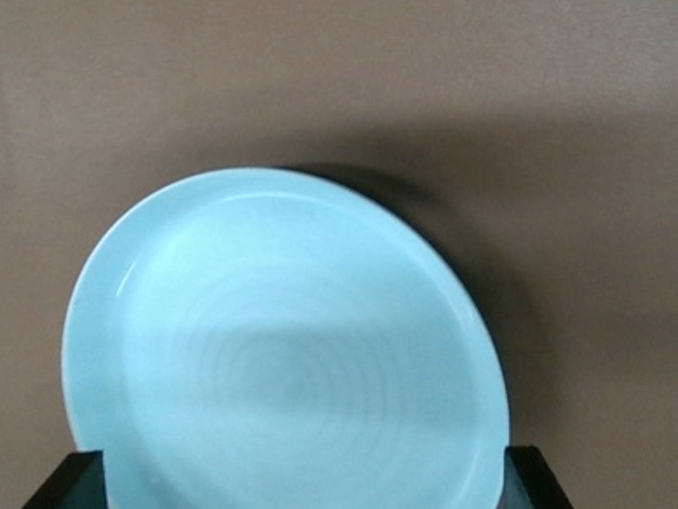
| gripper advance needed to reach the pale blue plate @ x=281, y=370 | 11.4 centimetres. |
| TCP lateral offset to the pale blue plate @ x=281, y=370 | Left: 1.6 centimetres. |
